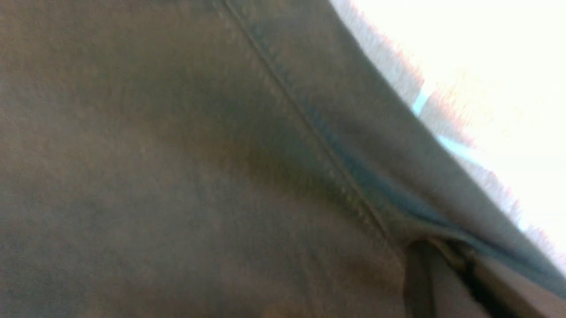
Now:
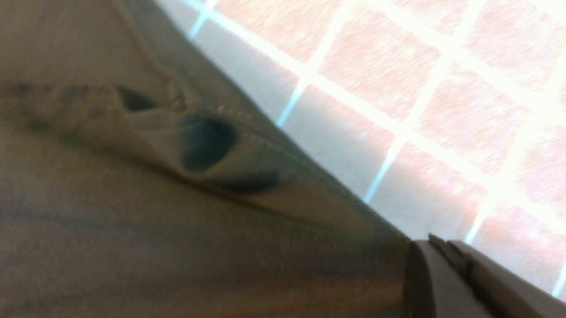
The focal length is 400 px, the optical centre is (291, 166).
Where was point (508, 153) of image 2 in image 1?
out of view
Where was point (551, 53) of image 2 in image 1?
out of view
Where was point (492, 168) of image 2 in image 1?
out of view
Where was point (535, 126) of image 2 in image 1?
out of view
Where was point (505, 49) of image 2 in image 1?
out of view
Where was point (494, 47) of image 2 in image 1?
out of view
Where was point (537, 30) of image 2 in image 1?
out of view
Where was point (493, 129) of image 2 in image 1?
out of view
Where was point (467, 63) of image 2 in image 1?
out of view
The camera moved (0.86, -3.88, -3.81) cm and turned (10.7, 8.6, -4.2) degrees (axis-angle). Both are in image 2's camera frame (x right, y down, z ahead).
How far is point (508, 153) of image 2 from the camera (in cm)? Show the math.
In image 1: out of view, so can't triangulate
Estimated depth ≈ 17.0 cm
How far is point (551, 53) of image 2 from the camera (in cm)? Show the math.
In image 1: out of view, so can't triangulate
Estimated depth ≈ 17.3 cm
